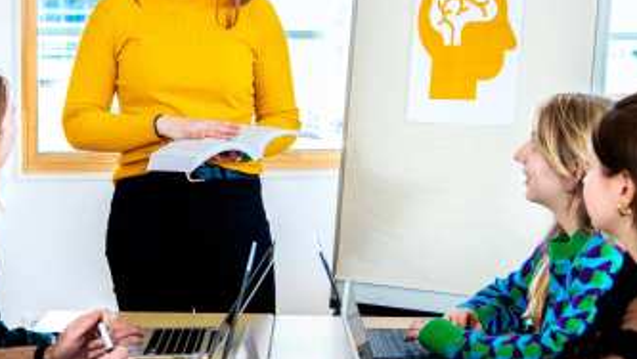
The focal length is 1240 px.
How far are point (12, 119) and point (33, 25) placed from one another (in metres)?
1.98

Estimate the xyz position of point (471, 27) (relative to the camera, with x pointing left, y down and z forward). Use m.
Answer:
(-0.42, -0.42, 3.50)

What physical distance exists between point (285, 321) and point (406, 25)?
4.07 ft

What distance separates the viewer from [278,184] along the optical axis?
428 centimetres

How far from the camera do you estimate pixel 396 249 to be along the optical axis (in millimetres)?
3638

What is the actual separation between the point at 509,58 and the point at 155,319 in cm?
138

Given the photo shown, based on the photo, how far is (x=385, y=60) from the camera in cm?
362

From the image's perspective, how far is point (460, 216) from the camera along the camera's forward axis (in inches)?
140

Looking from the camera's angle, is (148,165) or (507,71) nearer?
(148,165)

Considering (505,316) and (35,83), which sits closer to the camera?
(505,316)

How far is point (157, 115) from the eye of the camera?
294 cm

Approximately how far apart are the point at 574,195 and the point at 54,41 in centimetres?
232

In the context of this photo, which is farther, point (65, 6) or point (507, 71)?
point (65, 6)

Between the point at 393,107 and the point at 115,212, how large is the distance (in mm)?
1011

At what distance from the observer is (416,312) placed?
3.66 metres

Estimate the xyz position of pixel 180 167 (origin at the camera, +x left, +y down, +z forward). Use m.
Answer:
(0.30, -0.03, 2.69)

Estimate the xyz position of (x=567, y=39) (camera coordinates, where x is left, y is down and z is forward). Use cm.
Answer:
(-67, -38, 341)

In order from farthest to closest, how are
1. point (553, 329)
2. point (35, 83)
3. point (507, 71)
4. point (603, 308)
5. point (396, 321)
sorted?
point (35, 83), point (507, 71), point (396, 321), point (553, 329), point (603, 308)

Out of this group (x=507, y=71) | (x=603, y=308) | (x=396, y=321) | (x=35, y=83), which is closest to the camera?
(x=603, y=308)

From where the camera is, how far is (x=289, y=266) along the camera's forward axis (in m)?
4.36

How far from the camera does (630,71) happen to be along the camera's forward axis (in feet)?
14.6

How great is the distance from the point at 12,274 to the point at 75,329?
2274mm

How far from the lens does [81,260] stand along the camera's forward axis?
13.8ft
